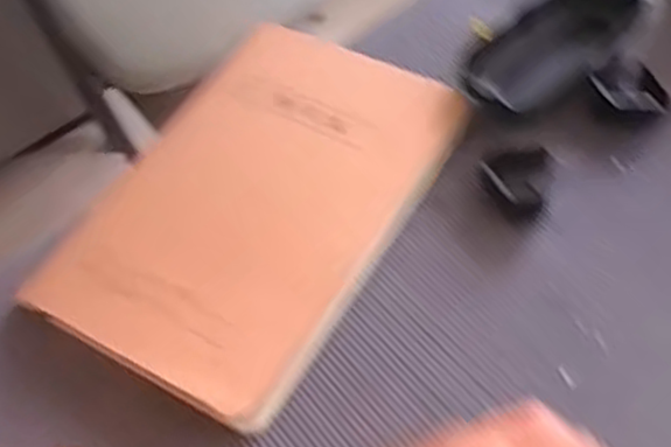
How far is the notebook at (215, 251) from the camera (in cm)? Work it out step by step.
Endpoints: (354, 51), (137, 374)
Actual size: about 19.2 cm
Size in pixels = sqrt((354 - 137)^2 + (374 - 51)^2) = 389 px
Focal length: about 850 px
Depth = focal length * actual size / size in pixels = 850 * 19.2 / 389 = 42.0 cm
